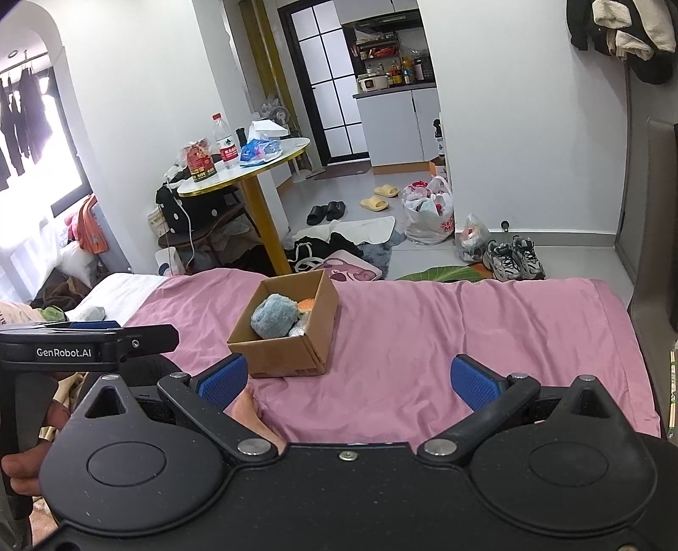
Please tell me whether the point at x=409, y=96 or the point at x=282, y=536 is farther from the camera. point at x=409, y=96
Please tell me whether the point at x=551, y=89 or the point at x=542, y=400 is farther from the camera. point at x=551, y=89
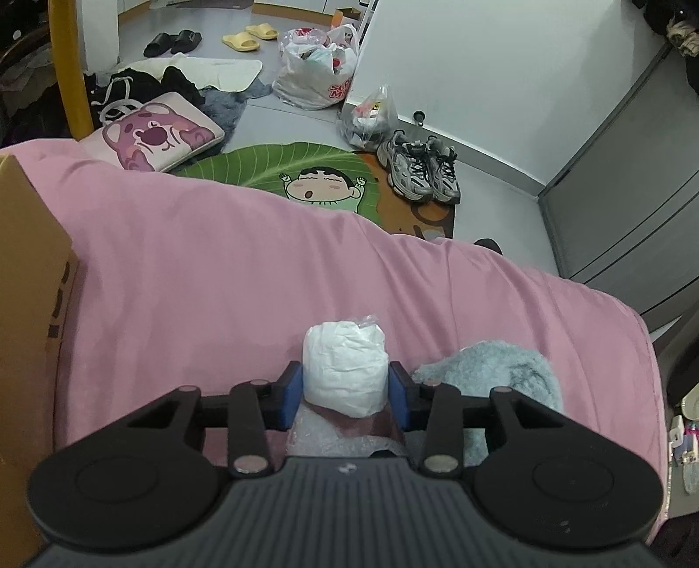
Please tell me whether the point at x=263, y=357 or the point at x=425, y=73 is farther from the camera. point at x=425, y=73
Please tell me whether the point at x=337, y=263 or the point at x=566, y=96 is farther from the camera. point at x=566, y=96
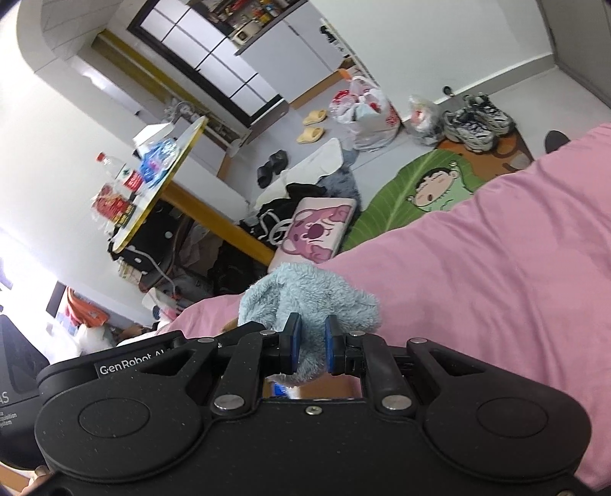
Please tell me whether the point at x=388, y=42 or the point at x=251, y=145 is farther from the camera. point at x=251, y=145
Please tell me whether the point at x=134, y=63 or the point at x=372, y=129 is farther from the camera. point at x=134, y=63
